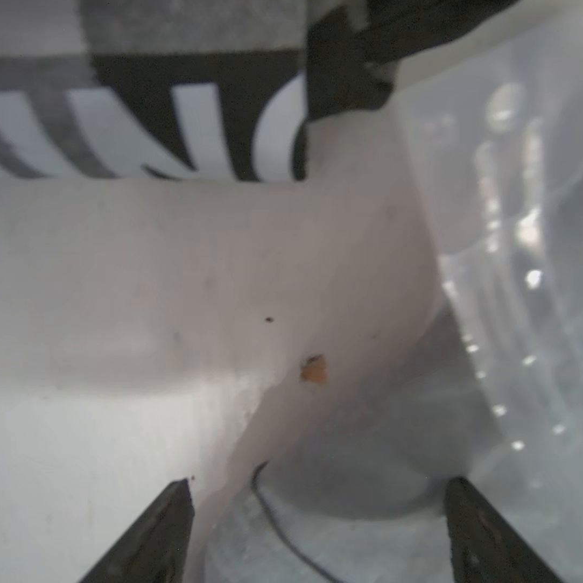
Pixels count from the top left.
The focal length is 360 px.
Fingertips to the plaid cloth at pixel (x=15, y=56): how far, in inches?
~4.0 inches

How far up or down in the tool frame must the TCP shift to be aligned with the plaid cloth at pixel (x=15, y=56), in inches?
up 3.6 inches

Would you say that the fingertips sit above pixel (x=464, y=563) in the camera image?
yes

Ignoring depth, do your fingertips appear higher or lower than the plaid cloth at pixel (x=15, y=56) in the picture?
lower

